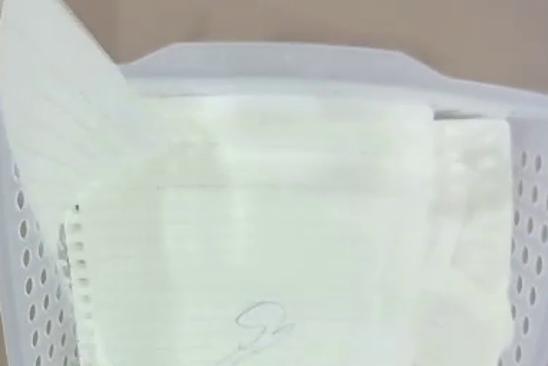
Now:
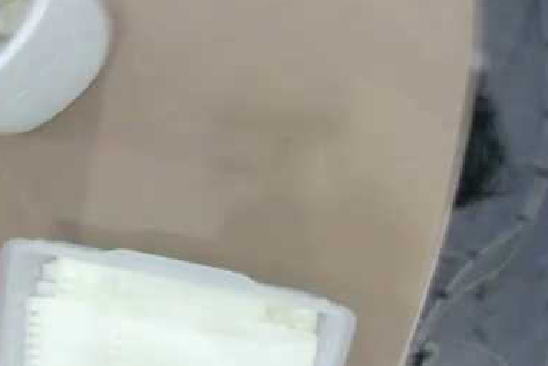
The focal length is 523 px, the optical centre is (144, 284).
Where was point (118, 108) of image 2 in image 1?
out of view
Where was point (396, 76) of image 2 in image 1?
out of view
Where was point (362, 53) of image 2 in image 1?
out of view
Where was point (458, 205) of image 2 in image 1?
out of view
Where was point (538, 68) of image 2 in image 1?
out of view
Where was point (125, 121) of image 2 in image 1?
out of view
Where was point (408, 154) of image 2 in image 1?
out of view
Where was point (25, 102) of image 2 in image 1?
out of view
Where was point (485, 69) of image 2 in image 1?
out of view
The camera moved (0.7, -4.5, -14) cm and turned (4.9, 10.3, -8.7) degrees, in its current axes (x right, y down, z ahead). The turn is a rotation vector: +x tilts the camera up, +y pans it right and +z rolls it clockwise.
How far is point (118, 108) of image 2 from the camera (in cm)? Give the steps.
Same point in image 1: out of view, so can't triangulate
Estimated depth ≈ 35.2 cm
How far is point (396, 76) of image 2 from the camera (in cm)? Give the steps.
Same point in image 1: out of view, so can't triangulate
Estimated depth ≈ 32.2 cm
